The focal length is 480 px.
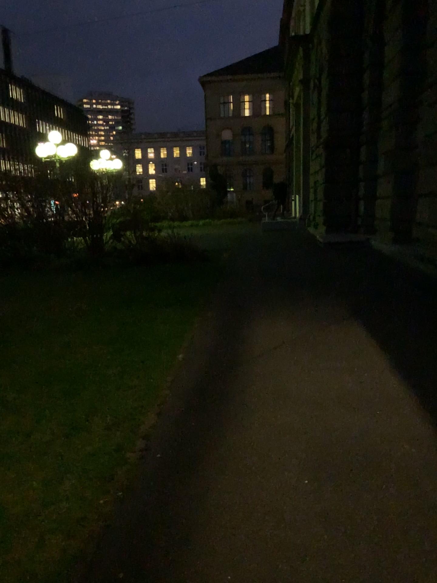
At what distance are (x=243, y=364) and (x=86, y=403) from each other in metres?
1.37

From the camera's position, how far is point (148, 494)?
8.03ft

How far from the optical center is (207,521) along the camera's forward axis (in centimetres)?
222

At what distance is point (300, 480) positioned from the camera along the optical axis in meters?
2.48

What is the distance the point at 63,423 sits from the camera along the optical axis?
126 inches

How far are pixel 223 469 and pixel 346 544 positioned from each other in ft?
2.58

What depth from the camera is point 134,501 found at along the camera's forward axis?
2395 mm

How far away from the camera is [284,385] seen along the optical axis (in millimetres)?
3723

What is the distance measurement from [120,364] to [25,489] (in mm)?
1831

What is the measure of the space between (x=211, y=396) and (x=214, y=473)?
1.01 meters

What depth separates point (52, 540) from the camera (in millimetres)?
2117

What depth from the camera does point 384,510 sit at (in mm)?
2230

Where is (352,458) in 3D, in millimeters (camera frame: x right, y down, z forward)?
(746, 952, 2664)

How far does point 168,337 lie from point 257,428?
6.90ft

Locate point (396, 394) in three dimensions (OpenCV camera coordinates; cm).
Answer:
(129, 78, 348)

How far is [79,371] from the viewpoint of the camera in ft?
13.5

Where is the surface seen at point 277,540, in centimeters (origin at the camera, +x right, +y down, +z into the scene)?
(26, 110, 209)
